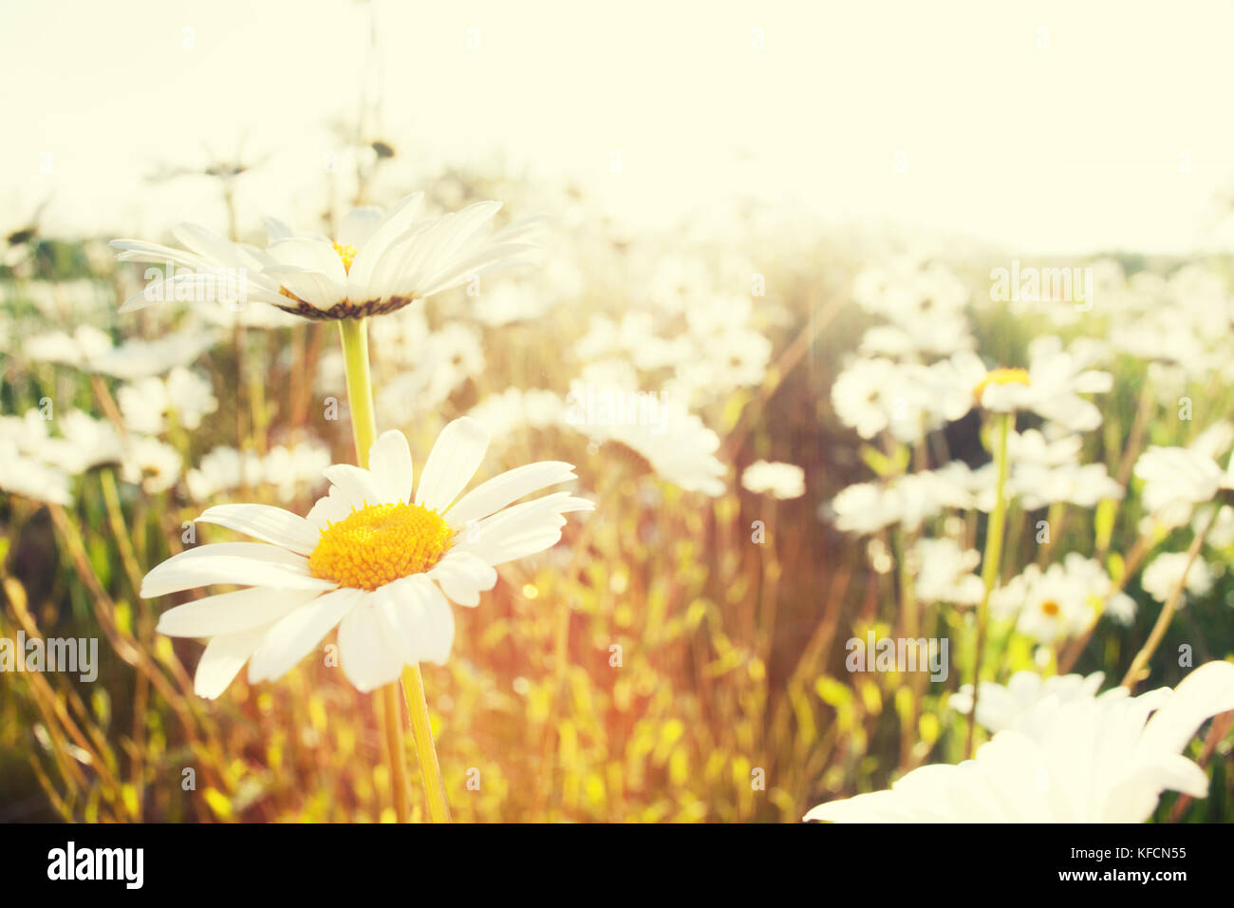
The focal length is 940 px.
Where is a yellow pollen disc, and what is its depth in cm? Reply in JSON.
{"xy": [381, 545], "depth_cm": 10.7}
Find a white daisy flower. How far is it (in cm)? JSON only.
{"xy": [363, 562], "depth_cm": 10.6}
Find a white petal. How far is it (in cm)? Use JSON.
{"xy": [233, 570], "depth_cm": 10.4}
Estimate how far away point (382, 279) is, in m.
0.121
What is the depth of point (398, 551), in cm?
10.7
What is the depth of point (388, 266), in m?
0.120
